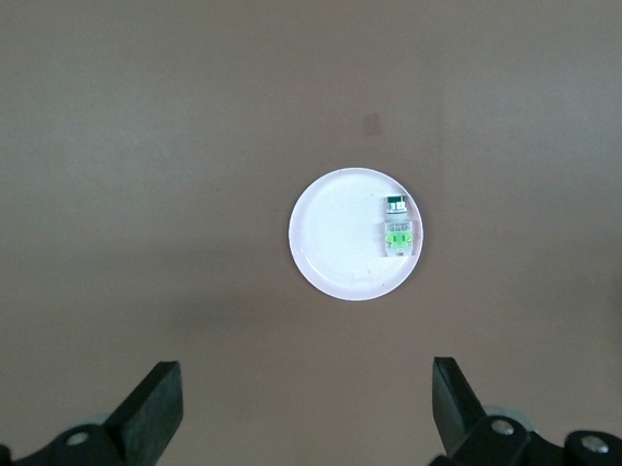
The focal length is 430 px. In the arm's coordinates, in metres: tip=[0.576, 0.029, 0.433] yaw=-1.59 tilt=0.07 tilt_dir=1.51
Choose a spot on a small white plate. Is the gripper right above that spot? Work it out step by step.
Small white plate: pixel (339, 214)
Going straight down, the gripper lands at: (351, 225)
Error right in the image ≈ -0.017 m
Error up in the image ≈ 0.015 m
Image right, in the arm's axes = (cos(yaw), sin(yaw)) = (cos(-1.59), sin(-1.59)) = (-0.019, -1.000)
Image up, in the arm's axes = (-sin(yaw), cos(yaw)) = (1.000, -0.019)
Move = error right × image right + error up × image up = -0.017 × (-0.019, -1.000) + 0.015 × (1.000, -0.019) = (0.015, 0.017) m
New position = tip + move = (0.576, 0.029) + (0.015, 0.017) = (0.591, 0.046) m
Length of the move = √(0.015² + 0.017²) = 0.023 m
Lined up (within 0.02 m)? 0.023 ≥ 0.02, so no
